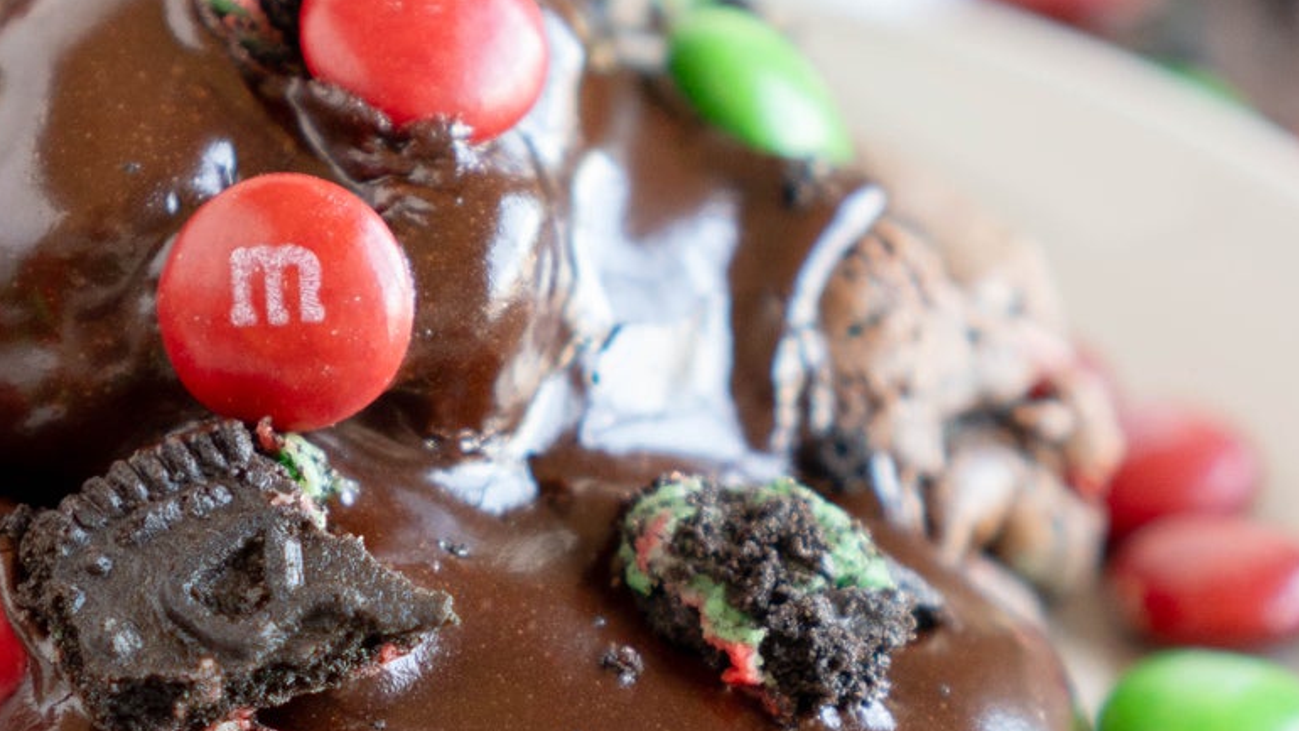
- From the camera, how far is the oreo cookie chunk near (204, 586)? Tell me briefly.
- Roughly 0.212 m.
